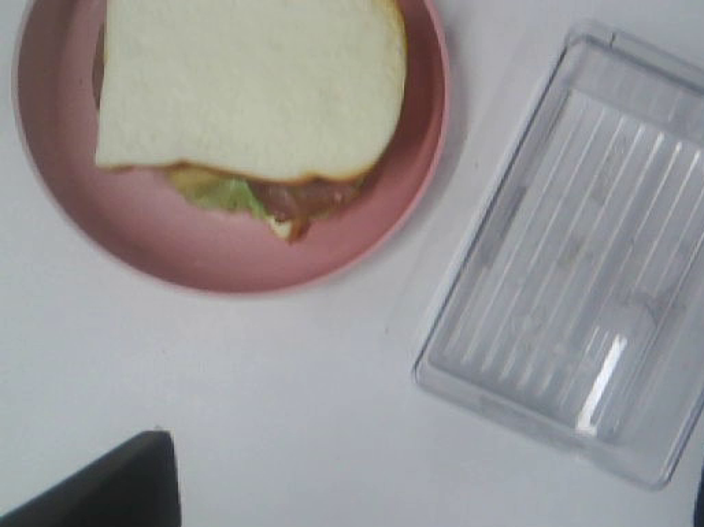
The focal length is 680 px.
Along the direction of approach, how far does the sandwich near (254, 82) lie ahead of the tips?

approx. 21.6 cm

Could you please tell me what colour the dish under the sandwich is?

The dish under the sandwich is pink.

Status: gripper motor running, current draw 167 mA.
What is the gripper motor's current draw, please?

167 mA

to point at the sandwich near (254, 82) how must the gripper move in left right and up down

left: 7.6 cm, up: 5.5 cm

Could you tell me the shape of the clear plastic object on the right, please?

The clear plastic object is rectangular.

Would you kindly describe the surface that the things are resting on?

They are resting on a plain, white surface.

